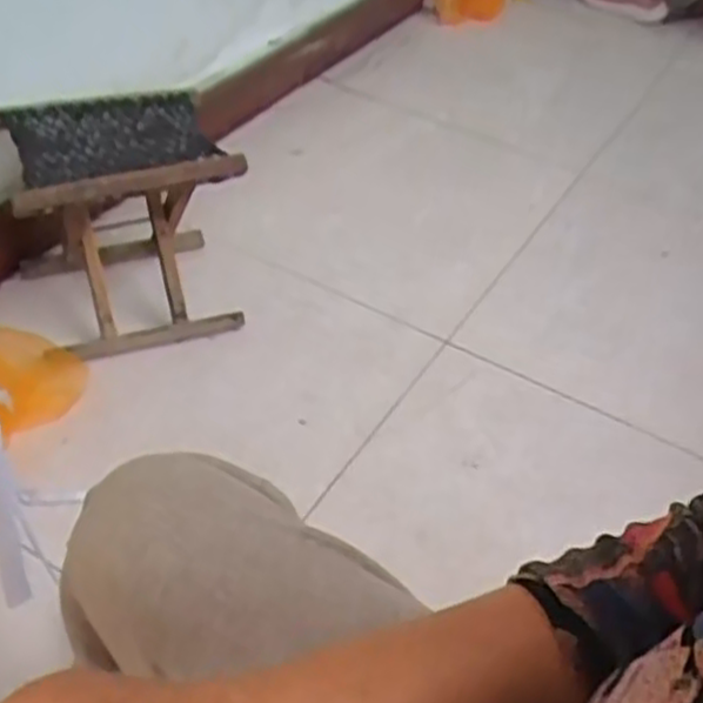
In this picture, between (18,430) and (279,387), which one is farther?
(279,387)

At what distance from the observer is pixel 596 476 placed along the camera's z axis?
1169 millimetres

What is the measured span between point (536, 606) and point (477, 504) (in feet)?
2.700

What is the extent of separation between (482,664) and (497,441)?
2.970 ft

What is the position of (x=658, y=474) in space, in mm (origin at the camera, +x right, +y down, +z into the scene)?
(426, 171, 1191)

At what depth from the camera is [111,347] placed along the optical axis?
4.004 ft

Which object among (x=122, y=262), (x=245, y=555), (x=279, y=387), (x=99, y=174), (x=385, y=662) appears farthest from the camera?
(x=122, y=262)

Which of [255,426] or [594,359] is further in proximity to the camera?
[594,359]

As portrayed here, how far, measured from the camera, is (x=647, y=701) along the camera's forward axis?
217 millimetres

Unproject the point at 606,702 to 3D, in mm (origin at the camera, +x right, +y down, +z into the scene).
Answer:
(69, 95, 231)

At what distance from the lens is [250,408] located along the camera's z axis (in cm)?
119.7

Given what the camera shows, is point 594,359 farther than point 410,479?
Yes

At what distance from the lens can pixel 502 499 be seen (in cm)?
112.9

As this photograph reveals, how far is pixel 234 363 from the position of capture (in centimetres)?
124.9

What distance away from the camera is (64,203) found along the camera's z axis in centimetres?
102.9

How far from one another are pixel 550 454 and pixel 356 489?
0.279 metres

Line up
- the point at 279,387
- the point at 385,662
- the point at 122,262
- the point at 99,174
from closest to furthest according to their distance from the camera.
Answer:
the point at 385,662 < the point at 99,174 < the point at 279,387 < the point at 122,262

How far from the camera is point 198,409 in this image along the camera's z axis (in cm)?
117.8

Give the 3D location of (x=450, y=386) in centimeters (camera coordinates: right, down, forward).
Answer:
(14.3, 5.0, 124.3)

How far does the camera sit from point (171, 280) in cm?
123.4

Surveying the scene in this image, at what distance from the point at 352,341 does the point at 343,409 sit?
0.135 metres

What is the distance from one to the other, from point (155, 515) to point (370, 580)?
117 millimetres

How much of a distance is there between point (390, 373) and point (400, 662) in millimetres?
995
